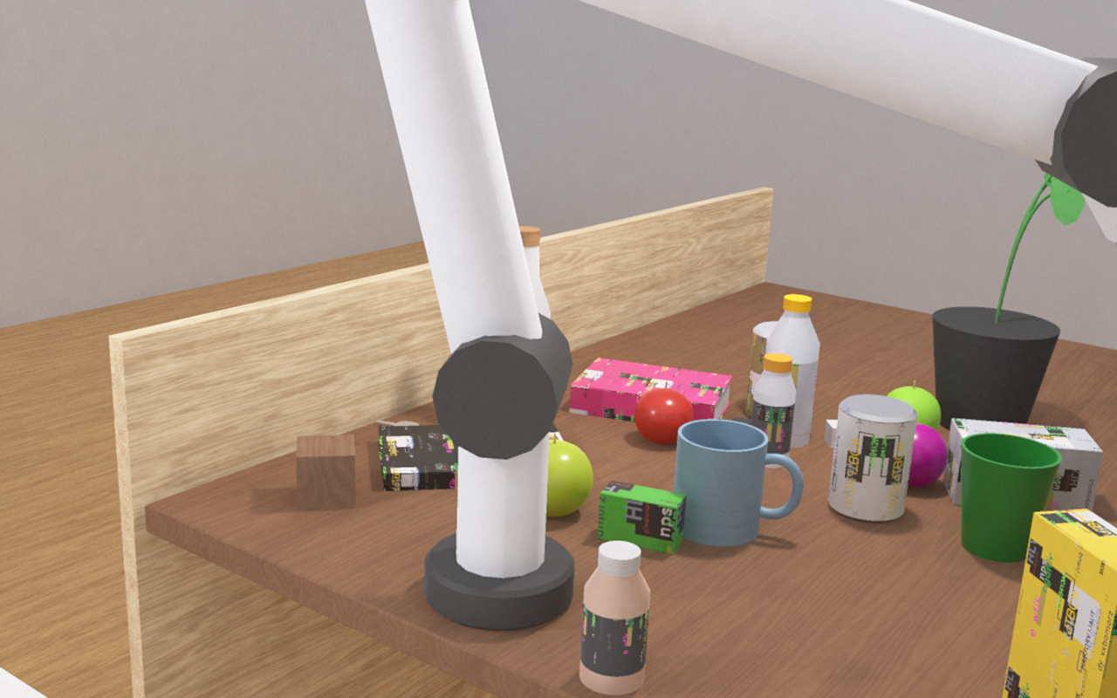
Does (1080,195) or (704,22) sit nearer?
(704,22)

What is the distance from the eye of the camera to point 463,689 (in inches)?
65.04

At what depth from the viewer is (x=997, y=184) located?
4218 mm

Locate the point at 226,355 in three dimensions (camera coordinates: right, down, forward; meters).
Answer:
(-0.328, 0.006, 1.196)

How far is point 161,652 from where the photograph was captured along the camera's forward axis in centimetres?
120.7

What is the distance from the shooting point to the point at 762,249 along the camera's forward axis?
2118mm

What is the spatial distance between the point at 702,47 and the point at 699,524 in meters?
3.936

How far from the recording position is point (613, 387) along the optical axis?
1429 mm

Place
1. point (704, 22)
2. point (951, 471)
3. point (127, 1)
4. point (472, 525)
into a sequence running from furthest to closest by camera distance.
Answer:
point (127, 1)
point (951, 471)
point (472, 525)
point (704, 22)

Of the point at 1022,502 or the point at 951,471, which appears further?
the point at 951,471

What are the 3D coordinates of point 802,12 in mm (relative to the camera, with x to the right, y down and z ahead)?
(164, -226, 813)

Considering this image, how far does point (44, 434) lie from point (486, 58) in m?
2.980

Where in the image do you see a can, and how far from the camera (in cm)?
(872, 458), 115.4 cm

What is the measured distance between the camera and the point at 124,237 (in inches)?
166.35

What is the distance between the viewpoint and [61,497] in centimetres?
270.4

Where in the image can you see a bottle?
(615,622)

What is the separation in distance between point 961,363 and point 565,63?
400.8 cm

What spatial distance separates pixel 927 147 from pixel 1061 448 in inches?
131.89

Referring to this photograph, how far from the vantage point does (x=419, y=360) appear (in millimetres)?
1434
